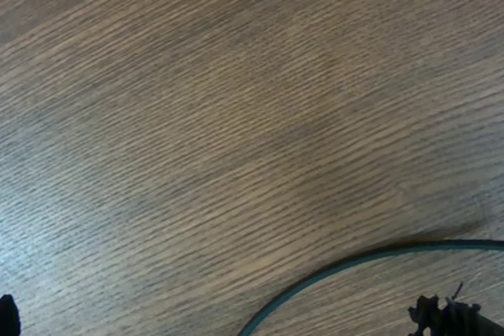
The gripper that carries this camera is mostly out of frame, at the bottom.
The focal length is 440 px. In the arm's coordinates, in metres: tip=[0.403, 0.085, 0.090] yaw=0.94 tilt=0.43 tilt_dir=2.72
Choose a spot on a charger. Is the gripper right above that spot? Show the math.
Charger: at (331, 268)
Going straight down, the gripper lands at: (251, 240)
Gap right in the image ≈ 0.035 m
Gap up in the image ≈ -0.012 m
Image right, in the arm's axes = (cos(yaw), sin(yaw)) = (cos(0.94), sin(0.94)) = (0.590, 0.808)
Image up, in the arm's axes = (-sin(yaw), cos(yaw)) = (-0.808, 0.590)
Move = gap right × image right + gap up × image up = 0.035 × (0.590, 0.808) + (-0.012) × (-0.808, 0.590) = (0.030, 0.021) m
Goal = tip + move = (0.403, 0.085) + (0.030, 0.021) = (0.433, 0.106) m
Distance to move = √(0.030² + 0.021²) = 0.037 m
Lined up (within 0.02 m)? 0.037 ≥ 0.02, so no
